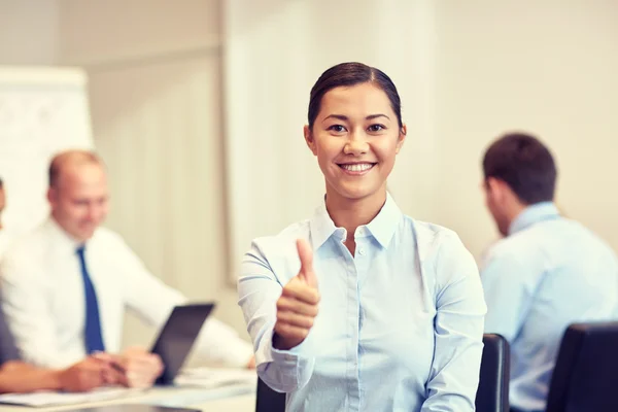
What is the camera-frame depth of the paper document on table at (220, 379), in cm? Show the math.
Opposite edges: (177, 377), (256, 379)
Actual size across the view ~ 23.3 cm
Size in pixels = sqrt((256 - 177)**2 + (379 - 377)**2) = 79 px
Focal length ~ 940 px
Distance = focal length * actual size / size in pixels = 940 * 23.3 / 79 = 277.2 cm
